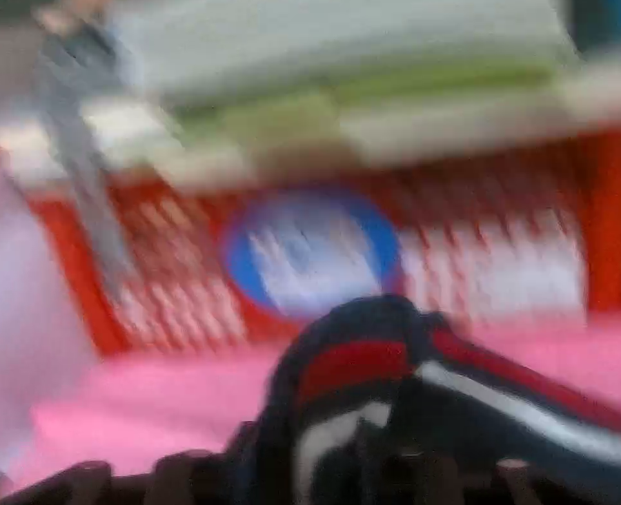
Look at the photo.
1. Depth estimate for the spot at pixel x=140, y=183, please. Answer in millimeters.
292 millimeters
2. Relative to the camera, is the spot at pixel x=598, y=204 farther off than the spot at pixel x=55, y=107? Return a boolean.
false
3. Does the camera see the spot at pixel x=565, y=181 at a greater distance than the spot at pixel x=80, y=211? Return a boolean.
false
